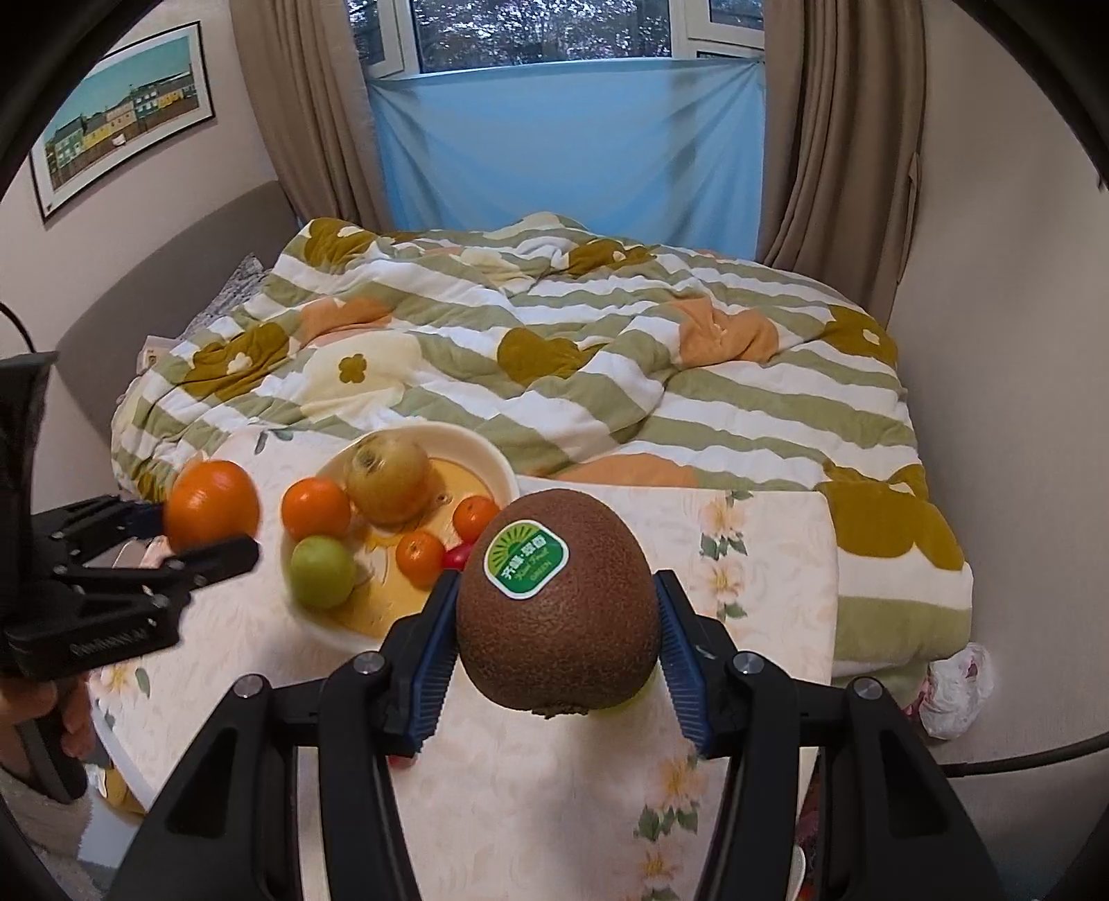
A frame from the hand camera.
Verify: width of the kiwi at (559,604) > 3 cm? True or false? true
